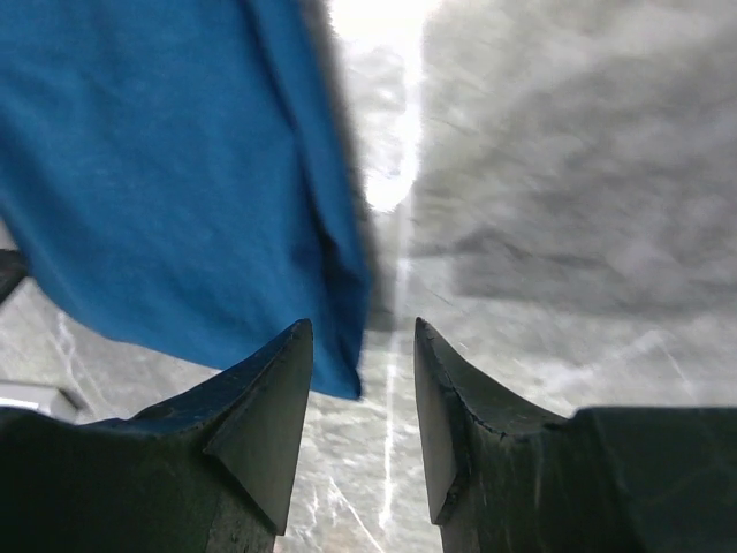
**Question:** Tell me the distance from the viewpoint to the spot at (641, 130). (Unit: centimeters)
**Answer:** 10.8cm

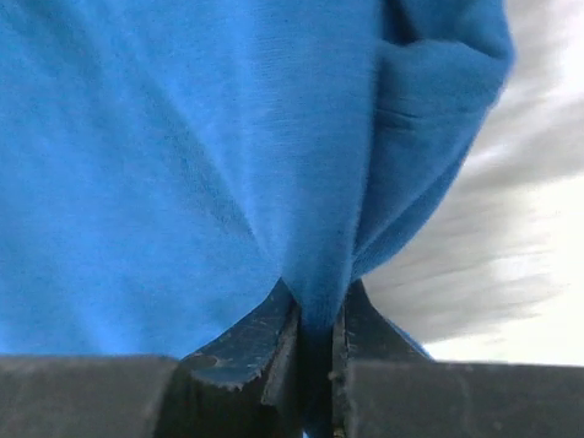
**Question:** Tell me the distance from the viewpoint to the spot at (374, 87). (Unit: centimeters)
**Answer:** 12.2cm

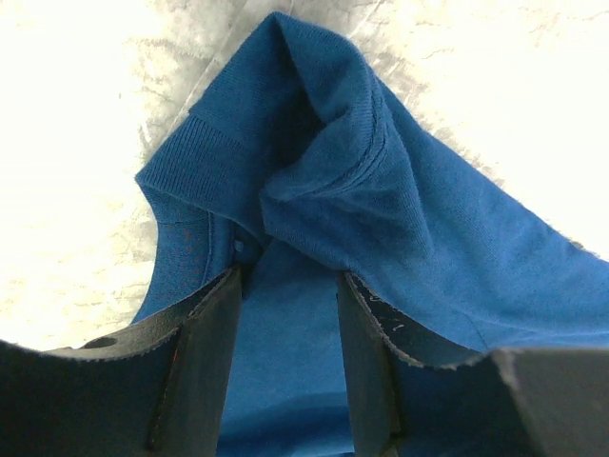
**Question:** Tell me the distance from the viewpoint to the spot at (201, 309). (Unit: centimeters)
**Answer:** 9.7cm

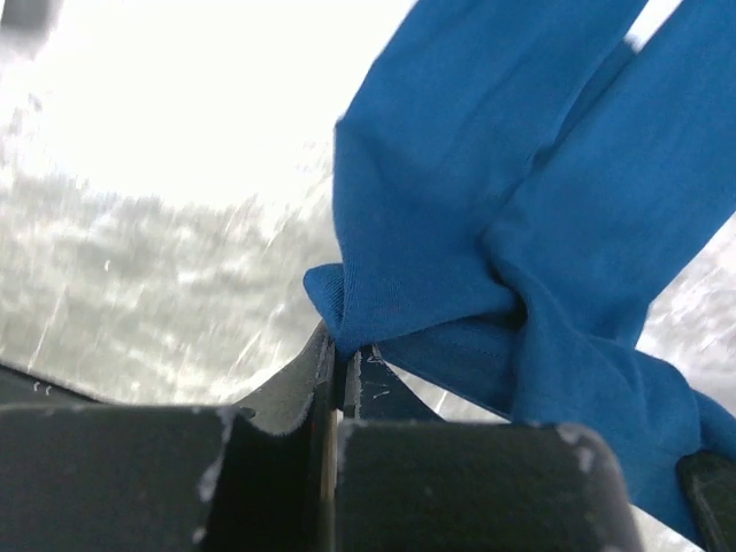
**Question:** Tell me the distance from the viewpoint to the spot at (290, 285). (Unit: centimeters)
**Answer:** 24.8cm

